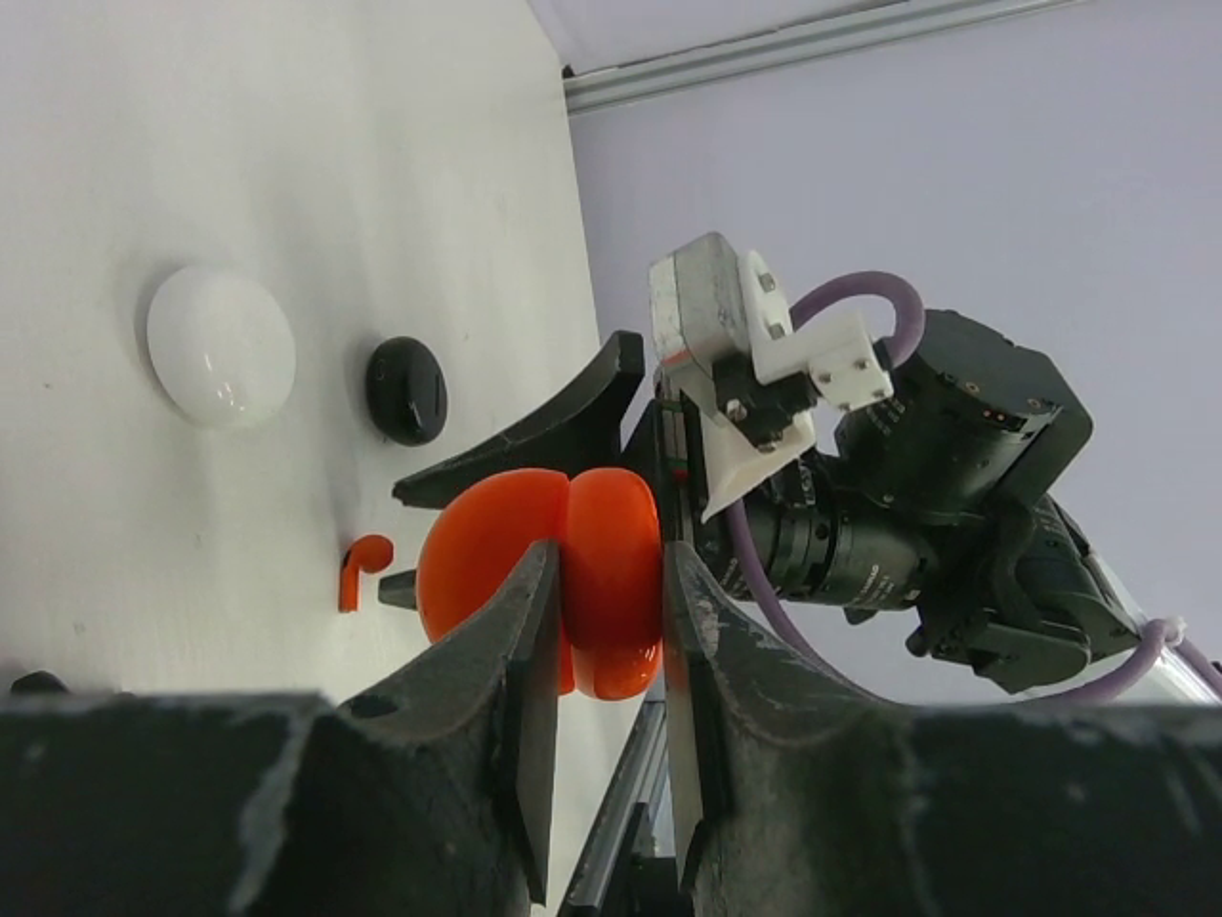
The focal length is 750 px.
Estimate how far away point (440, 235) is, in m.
0.421
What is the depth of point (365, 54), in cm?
35.8
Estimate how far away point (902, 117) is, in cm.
79.6
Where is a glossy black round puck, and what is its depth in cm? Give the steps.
Pixel: (405, 383)
Edges: (400, 337), (412, 443)
Apparent size = √((412 − 400)² + (443 − 337)²) = 107 px
Actual size ≈ 4.7 cm
Depth = focal length × actual size ÷ apparent size = 750 × 4.7 ÷ 107 = 32.9 cm
